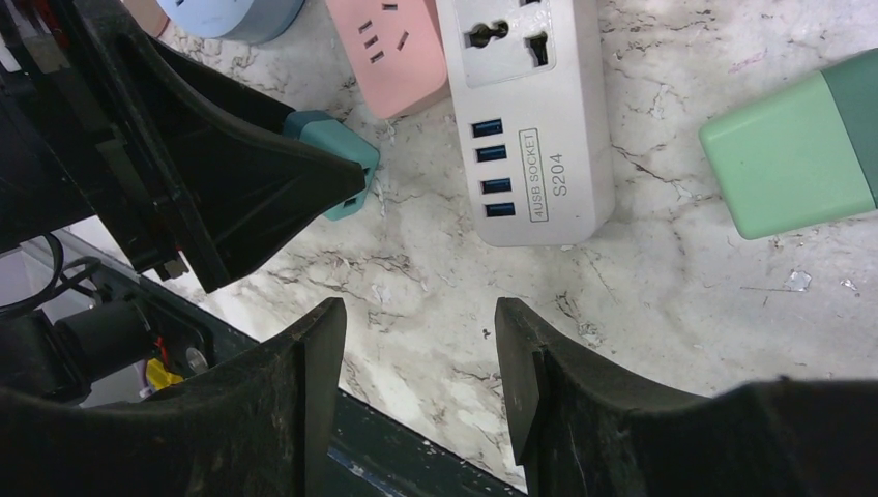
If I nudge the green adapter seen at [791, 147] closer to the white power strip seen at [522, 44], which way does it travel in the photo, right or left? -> left
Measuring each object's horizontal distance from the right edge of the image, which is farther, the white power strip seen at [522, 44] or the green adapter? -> the white power strip
